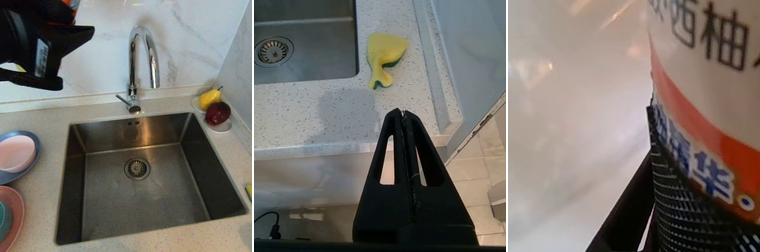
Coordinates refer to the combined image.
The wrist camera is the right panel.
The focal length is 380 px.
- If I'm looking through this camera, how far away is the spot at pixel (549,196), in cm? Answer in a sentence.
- In this image, the depth of the spot at pixel (549,196) is roughly 45.8 cm.
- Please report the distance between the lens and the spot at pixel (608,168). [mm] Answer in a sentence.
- Seen from the camera, the spot at pixel (608,168) lies at a depth of 475 mm.
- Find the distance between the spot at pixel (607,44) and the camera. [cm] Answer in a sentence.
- Looking through the camera, the spot at pixel (607,44) is about 44.0 cm away.
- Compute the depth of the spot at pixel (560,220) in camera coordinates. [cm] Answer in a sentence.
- Looking through the camera, the spot at pixel (560,220) is about 47.2 cm away.
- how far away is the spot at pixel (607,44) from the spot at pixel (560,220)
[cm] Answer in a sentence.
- The 3D distance between the spot at pixel (560,220) and the spot at pixel (607,44) comes to 21.3 cm.
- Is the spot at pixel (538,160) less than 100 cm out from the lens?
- Yes.
